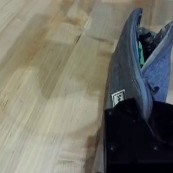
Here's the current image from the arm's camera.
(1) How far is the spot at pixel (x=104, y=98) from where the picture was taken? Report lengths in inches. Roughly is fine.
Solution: About 11 in
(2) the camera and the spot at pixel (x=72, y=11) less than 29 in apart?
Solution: Yes
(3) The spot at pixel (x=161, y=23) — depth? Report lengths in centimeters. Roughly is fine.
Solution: About 40 cm
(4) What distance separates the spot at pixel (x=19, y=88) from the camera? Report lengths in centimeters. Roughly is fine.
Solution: About 28 cm
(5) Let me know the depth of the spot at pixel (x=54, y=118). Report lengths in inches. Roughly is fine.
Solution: About 10 in
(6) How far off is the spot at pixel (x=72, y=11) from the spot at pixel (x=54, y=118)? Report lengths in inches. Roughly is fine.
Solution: About 10 in
